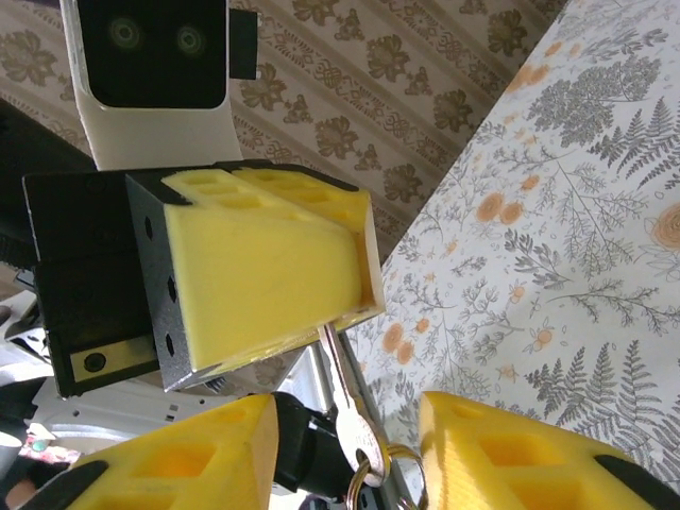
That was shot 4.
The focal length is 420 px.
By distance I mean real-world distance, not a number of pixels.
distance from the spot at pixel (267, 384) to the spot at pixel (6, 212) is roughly 68.1 cm
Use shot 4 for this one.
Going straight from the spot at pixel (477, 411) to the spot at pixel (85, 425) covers 42.1 cm.
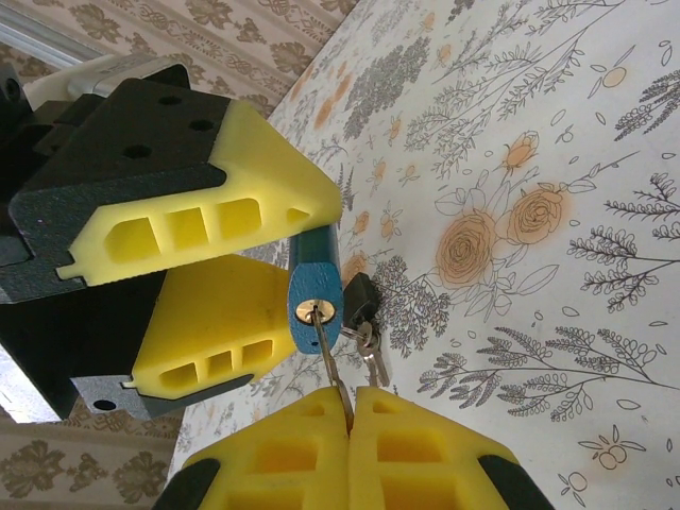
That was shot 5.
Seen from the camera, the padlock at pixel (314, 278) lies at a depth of 10.3 cm.
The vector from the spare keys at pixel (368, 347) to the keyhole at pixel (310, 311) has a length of 14.9 cm.
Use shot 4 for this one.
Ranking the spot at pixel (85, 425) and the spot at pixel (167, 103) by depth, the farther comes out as the spot at pixel (85, 425).
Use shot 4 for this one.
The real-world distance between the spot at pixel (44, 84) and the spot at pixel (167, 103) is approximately 57.6 cm.
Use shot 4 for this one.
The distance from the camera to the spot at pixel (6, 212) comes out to 16.6 cm.
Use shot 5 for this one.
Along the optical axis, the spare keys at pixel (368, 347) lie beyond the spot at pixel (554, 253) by 8.2 cm.
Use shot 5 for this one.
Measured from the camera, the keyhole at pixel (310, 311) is 11.1 cm away.
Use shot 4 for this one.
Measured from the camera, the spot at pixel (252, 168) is 12.8 cm away.
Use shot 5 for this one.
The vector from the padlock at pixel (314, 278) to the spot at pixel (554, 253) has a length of 11.6 cm.
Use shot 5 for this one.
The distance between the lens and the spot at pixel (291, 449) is 7.3 cm.
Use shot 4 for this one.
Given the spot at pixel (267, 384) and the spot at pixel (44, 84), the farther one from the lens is the spot at pixel (267, 384).
